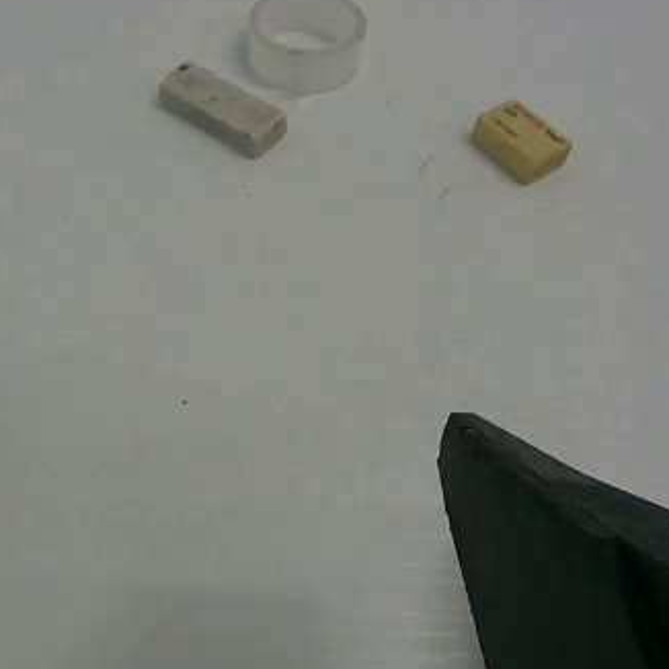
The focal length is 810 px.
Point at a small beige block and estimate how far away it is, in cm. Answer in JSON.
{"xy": [512, 134], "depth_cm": 30.9}
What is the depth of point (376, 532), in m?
0.229
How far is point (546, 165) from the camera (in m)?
0.306
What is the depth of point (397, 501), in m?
0.234
